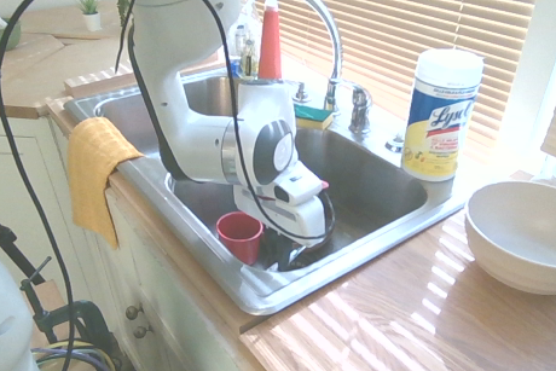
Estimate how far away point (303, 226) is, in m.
0.735
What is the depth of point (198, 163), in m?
0.650
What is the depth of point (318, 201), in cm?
74.5
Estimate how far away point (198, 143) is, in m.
0.643
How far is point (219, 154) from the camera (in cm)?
63.4
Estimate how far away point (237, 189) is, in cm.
85.4
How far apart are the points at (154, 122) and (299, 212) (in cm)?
24.9
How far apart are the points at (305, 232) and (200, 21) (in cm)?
37.6
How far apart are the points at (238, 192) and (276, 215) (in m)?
0.102
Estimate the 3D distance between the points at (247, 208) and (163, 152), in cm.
23.5
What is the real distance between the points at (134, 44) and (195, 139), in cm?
15.6
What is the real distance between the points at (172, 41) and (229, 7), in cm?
6.6
